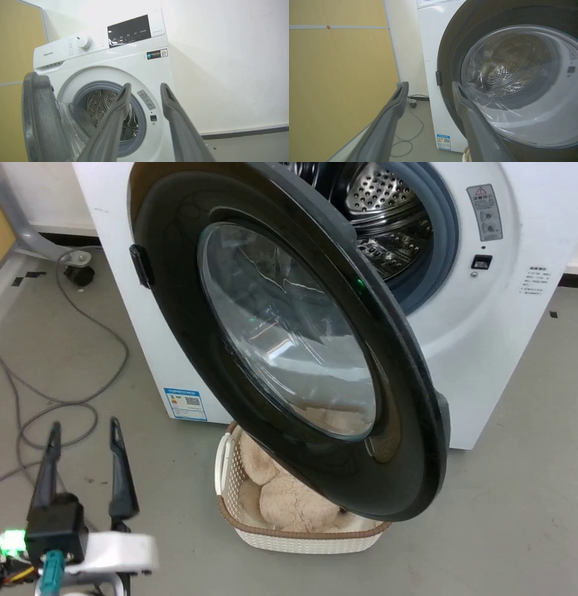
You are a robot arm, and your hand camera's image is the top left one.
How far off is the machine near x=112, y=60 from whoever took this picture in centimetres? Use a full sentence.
The machine near x=112, y=60 appears at a camera distance of 39.6 centimeters.

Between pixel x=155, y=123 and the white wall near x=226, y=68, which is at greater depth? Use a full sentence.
As for pixel x=155, y=123 and the white wall near x=226, y=68, the farther away is the white wall near x=226, y=68.

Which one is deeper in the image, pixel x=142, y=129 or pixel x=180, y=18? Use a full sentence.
Between pixel x=142, y=129 and pixel x=180, y=18, the one that lies farther from the camera is pixel x=180, y=18.

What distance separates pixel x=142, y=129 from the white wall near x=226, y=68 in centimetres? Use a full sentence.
The estimated distance from the white wall near x=226, y=68 to pixel x=142, y=129 is 73.7 centimeters.

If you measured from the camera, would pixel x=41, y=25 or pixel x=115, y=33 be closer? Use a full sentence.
Looking at pixel x=41, y=25 and pixel x=115, y=33, the camera sits closer to pixel x=115, y=33.

